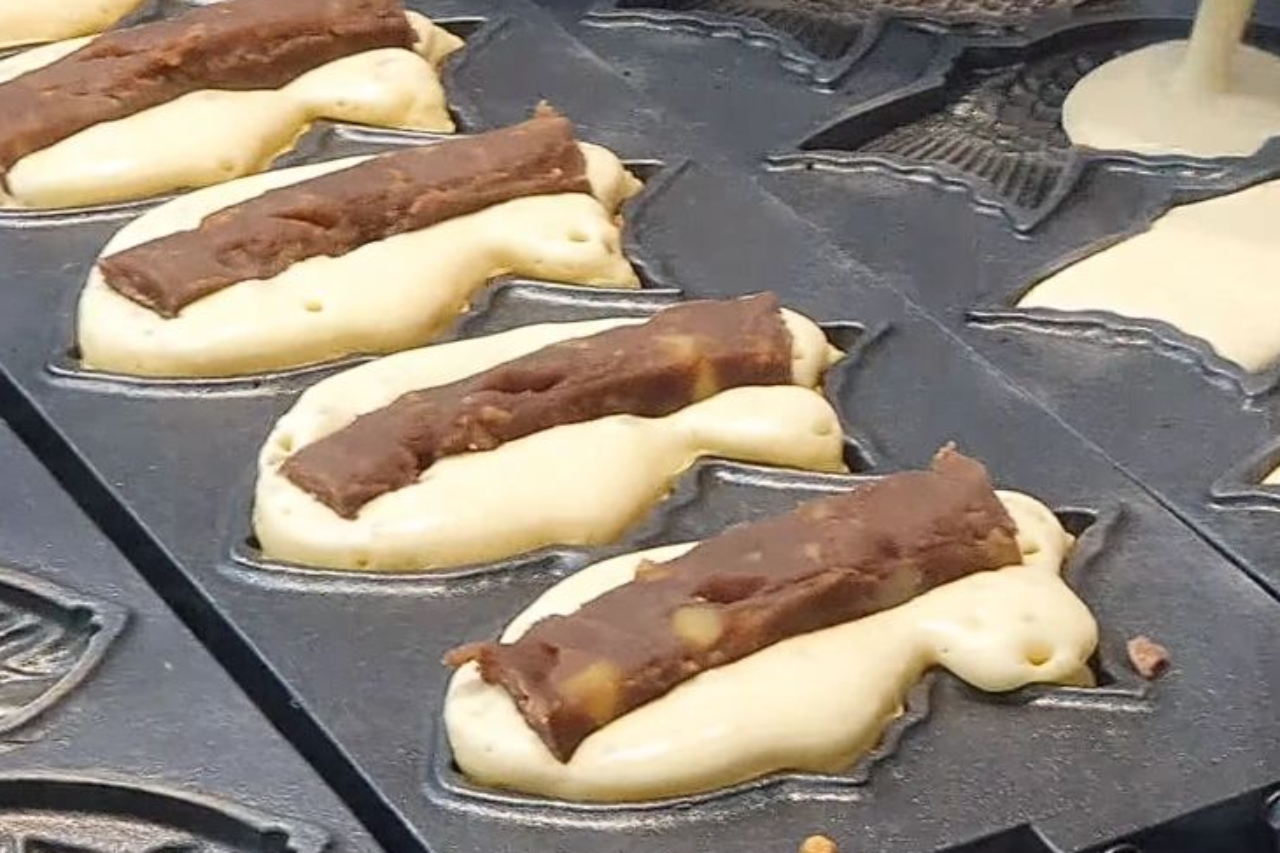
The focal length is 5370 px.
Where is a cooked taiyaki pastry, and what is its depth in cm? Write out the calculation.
Location: (769, 643)
Edge pixels: (452, 736), (1065, 556)
Apparent span = √((1065 - 452)² + (736 - 556)²) = 639 px
True span ≈ 13.1 cm
Distance = focal length · true span / apparent span = 5370 · 13.1 / 639 = 110.1 cm
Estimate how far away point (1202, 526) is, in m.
1.159
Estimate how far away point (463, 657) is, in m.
1.094
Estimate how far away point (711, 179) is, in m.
1.293
